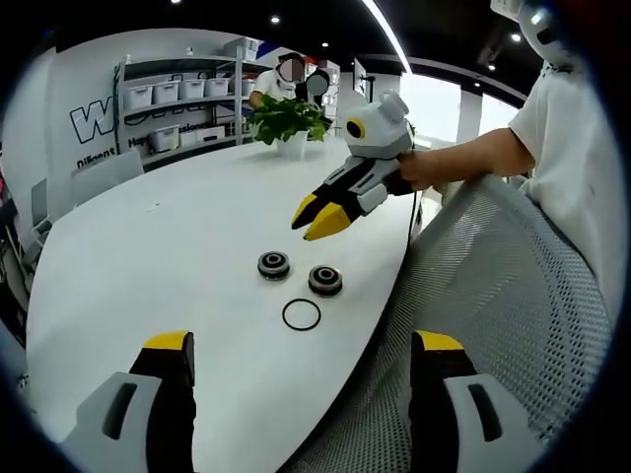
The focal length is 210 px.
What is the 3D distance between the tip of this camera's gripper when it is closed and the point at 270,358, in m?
0.097

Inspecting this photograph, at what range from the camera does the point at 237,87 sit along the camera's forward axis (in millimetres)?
1898

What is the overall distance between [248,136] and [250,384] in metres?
2.943

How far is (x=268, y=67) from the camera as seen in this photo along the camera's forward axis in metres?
2.185

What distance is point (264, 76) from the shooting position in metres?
1.258

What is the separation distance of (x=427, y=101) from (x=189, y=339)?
610.1 cm

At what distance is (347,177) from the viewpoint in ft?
0.828

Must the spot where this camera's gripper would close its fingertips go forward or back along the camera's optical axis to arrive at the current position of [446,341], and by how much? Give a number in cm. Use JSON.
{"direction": "back", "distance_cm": 3.2}

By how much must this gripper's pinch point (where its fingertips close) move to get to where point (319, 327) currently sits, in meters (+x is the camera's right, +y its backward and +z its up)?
(0.005, -0.100, -0.037)

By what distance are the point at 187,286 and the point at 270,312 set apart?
0.126m

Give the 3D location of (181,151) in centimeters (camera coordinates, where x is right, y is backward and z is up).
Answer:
(-140.7, -179.4, 97.0)

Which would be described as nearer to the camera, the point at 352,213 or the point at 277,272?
the point at 352,213

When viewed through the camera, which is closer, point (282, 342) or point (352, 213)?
point (282, 342)

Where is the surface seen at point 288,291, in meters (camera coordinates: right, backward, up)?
(-0.030, -0.257, -0.064)

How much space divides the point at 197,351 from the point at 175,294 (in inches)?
3.82

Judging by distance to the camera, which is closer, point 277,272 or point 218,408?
point 218,408

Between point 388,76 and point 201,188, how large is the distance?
606.8 cm

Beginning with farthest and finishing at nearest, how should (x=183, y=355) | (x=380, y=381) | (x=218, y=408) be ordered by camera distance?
1. (x=380, y=381)
2. (x=218, y=408)
3. (x=183, y=355)

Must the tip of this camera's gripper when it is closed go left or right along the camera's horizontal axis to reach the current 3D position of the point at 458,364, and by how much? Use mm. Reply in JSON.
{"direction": "right", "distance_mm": 62}

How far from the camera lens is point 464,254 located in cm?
20.5

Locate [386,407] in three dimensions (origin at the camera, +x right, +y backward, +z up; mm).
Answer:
(66, -131, -146)

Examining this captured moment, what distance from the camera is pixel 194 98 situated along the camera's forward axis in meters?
1.571

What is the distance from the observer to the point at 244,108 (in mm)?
2558

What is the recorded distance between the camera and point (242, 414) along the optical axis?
0.418ft

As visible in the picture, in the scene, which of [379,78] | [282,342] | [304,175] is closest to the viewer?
[282,342]

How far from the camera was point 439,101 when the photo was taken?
3.710m

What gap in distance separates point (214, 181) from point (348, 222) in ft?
1.802
